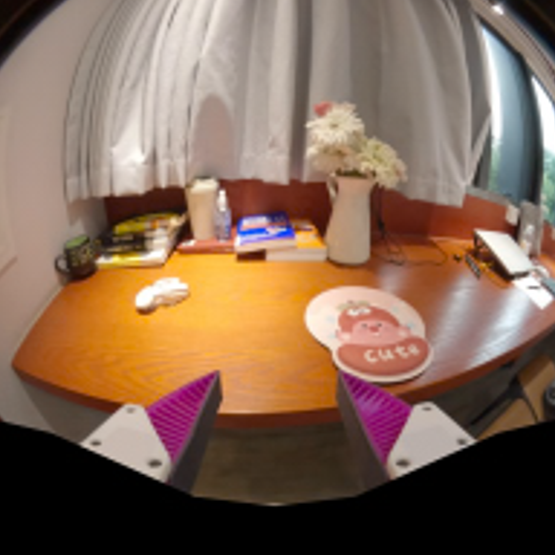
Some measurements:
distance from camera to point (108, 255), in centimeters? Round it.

56

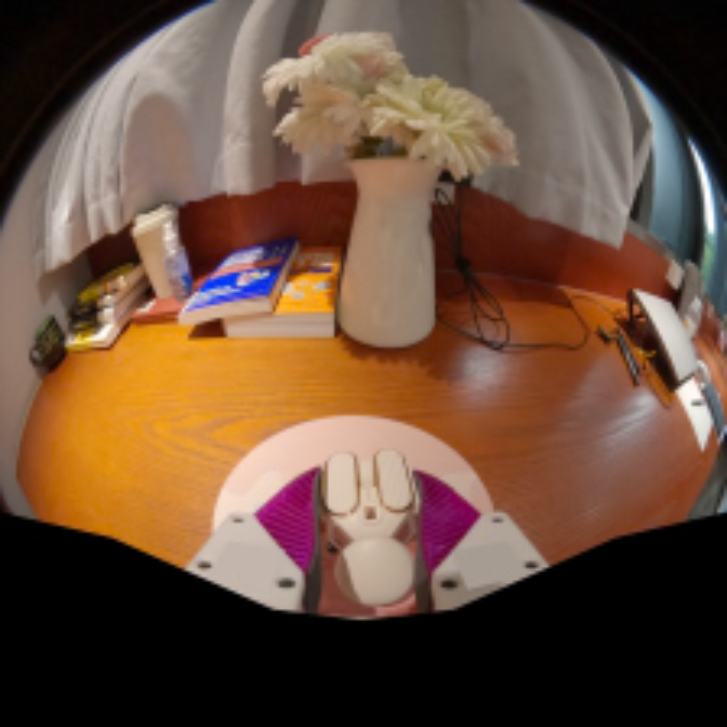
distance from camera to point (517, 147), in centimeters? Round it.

27

